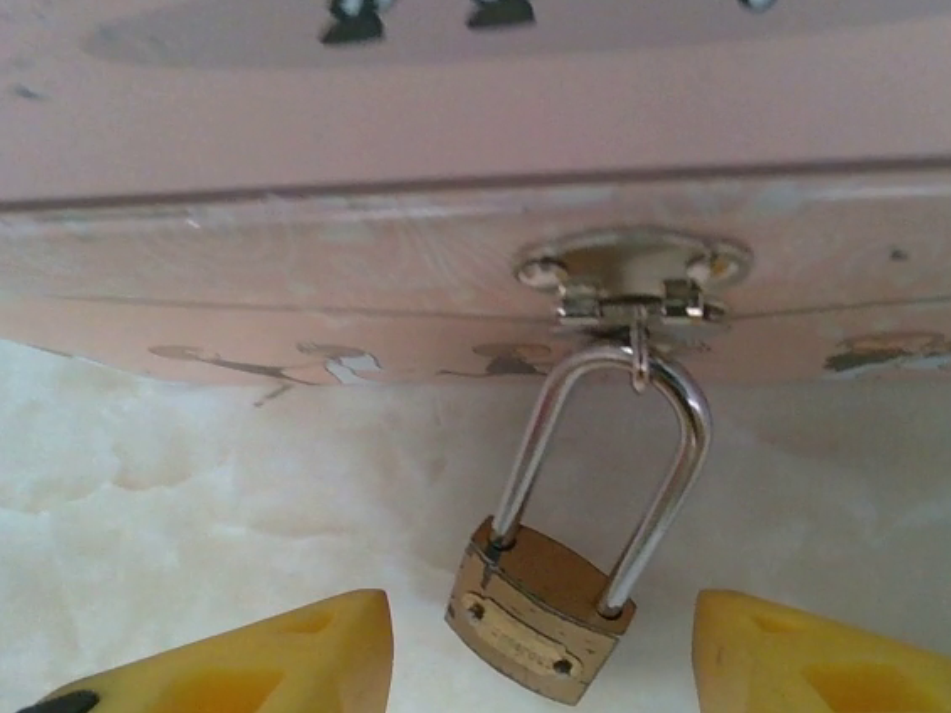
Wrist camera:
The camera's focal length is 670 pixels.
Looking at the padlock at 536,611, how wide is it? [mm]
25 millimeters
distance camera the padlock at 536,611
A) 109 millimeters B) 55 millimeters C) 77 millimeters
A
